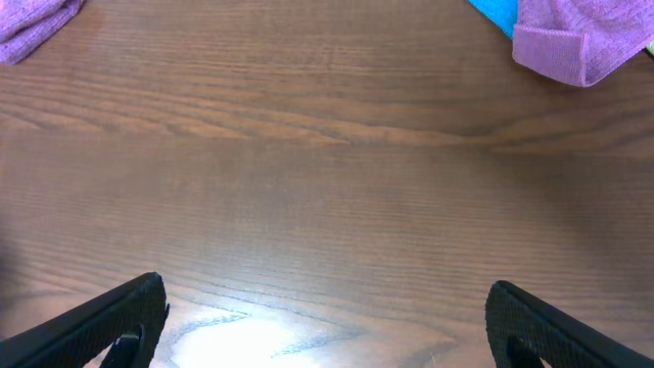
**Question:** How far must the jaws travel forward to reach the level of the purple cloth at [577, 36]?
(A) 25.6 cm
(B) 54.8 cm
(C) 11.9 cm
**Answer:** A

**Question:** Give me the side offset to the blue cloth at [505, 15], measured from the fingertips.
(A) 18.7 cm left
(B) 18.7 cm right
**Answer:** B

**Question:** Estimate how much forward motion is left before the fingertips draw even with the blue cloth at [505, 15].
(A) 8.2 cm
(B) 20.0 cm
(C) 12.8 cm
(D) 31.3 cm
**Answer:** D

**Question:** sideways + vertical offset from gripper axis to the purple cloth at [577, 36]
(A) 22.9 cm left; 6.8 cm down
(B) 22.9 cm left; 6.8 cm up
(C) 22.9 cm right; 6.8 cm up
(D) 22.9 cm right; 6.8 cm down
**Answer:** C

